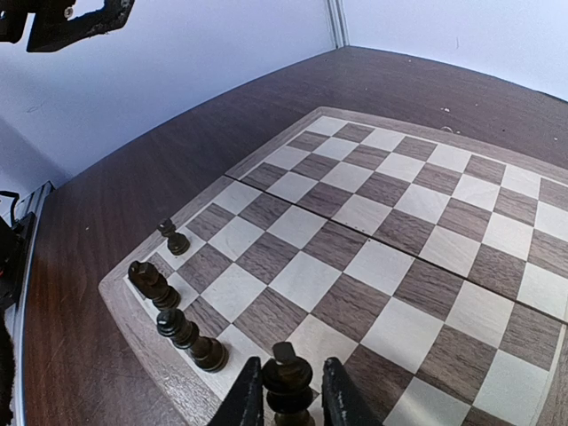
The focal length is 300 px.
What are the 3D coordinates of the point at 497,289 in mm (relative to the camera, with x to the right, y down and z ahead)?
(109, 41, 127)

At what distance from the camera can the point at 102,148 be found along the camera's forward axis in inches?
18.90

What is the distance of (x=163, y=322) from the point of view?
0.106 m

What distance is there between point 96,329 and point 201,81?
0.476 metres

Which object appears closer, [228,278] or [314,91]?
[228,278]

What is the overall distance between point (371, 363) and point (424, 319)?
0.034m

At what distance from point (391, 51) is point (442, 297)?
0.599 metres

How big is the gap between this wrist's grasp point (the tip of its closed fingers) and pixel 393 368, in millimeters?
54

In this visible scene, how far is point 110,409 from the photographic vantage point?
143mm

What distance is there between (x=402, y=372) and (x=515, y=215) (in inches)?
4.96

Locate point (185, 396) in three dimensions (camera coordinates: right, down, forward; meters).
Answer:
(-0.051, 0.093, 0.125)

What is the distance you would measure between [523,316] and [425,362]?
0.058 m

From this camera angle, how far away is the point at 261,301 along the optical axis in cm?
16.0

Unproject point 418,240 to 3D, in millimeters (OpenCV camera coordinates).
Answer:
(76, 18, 164)

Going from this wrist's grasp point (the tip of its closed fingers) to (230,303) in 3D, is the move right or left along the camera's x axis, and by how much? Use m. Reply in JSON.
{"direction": "left", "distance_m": 0.034}

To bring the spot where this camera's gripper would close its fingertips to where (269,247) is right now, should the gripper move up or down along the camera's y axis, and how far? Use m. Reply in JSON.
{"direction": "up", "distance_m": 0.032}

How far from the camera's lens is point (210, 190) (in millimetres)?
248

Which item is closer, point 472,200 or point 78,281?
point 472,200

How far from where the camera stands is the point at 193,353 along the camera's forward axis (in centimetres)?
12.5

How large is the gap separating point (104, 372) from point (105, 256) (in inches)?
4.98

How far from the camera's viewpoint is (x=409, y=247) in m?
0.162

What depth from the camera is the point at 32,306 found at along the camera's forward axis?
0.737 ft

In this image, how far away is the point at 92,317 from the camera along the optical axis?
0.666 feet

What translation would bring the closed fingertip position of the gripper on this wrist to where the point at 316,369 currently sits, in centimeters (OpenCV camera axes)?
(1.1, 1.8, 3.3)

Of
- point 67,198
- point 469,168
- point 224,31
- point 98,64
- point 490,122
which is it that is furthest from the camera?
point 224,31

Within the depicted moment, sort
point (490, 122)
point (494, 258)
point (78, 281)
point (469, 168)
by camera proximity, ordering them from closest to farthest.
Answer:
point (494, 258) < point (469, 168) < point (78, 281) < point (490, 122)

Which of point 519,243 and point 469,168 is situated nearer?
point 519,243
